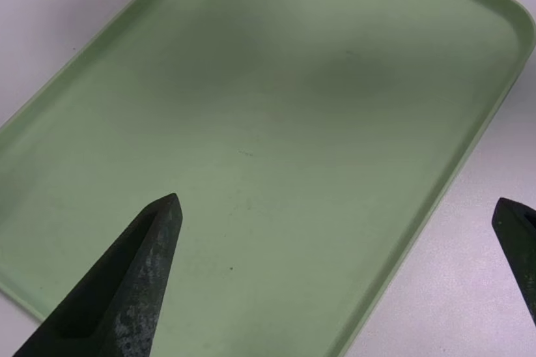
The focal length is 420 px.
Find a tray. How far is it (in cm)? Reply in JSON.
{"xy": [292, 103], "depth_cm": 30.2}
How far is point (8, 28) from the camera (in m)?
0.32
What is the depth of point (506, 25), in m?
0.33
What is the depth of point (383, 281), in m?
0.27
